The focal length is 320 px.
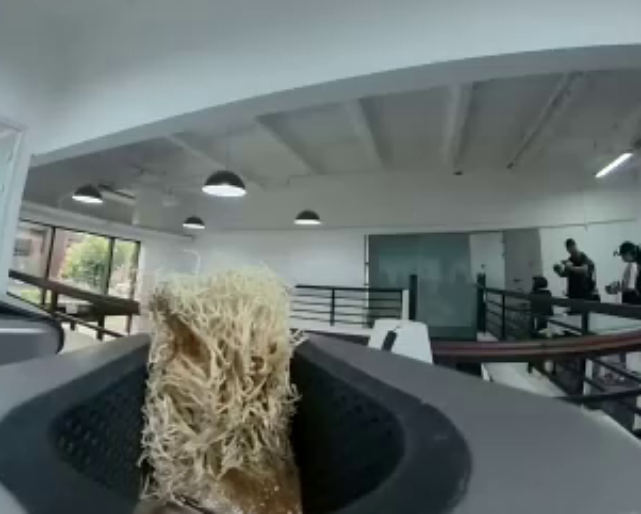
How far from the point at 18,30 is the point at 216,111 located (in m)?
2.515

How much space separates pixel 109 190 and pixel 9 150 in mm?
3008

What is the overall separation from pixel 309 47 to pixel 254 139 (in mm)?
3847

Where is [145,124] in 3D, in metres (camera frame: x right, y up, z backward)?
(-1.126, 0.845, -1.769)

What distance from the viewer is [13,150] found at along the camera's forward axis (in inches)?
78.96

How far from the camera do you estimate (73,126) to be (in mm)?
2037

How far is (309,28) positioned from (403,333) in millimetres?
1555

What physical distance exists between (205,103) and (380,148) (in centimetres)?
462.9

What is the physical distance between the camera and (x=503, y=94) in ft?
12.778

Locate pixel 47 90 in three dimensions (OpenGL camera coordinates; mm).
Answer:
(-2639, 1555, -2138)

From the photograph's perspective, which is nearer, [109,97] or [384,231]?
[109,97]

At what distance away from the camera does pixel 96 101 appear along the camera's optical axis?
6.478 ft

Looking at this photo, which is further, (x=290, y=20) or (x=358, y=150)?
(x=358, y=150)

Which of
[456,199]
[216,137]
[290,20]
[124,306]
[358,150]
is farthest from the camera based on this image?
[456,199]

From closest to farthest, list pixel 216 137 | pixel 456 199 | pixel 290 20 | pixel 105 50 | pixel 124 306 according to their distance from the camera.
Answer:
pixel 290 20 < pixel 124 306 < pixel 105 50 < pixel 216 137 < pixel 456 199

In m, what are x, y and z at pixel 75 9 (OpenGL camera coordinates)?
(-2.264, 2.319, -1.894)

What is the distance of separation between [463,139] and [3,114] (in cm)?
632.6

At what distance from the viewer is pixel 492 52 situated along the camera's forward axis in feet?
4.034

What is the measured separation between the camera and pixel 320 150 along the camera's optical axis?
18.922 feet

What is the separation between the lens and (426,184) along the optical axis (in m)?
6.650

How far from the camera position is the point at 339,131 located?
506.1 centimetres

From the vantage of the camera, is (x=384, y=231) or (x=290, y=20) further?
(x=384, y=231)

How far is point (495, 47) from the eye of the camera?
1.228 metres
